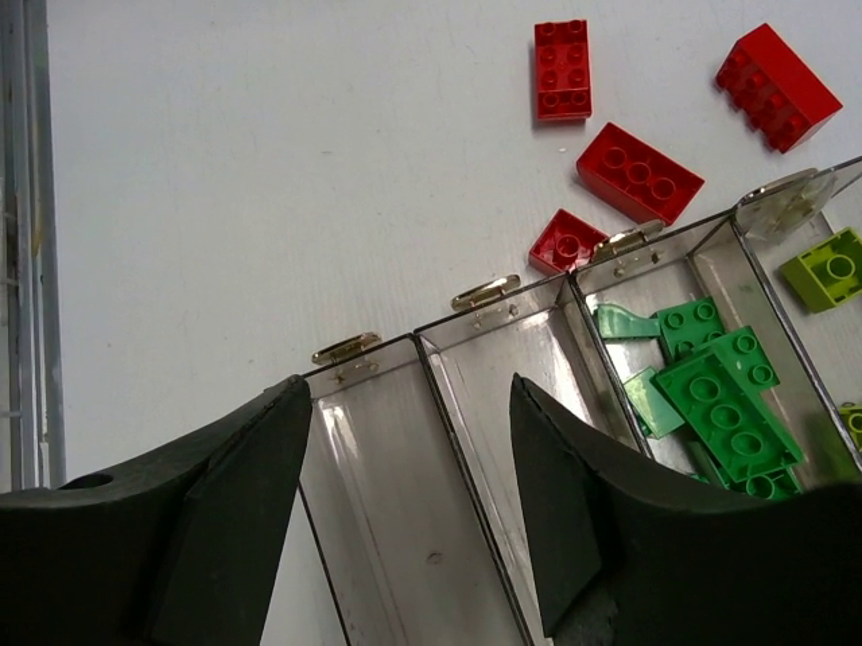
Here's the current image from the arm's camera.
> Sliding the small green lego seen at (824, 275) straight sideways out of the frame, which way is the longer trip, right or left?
Left.
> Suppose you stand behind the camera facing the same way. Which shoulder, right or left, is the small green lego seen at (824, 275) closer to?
Right.
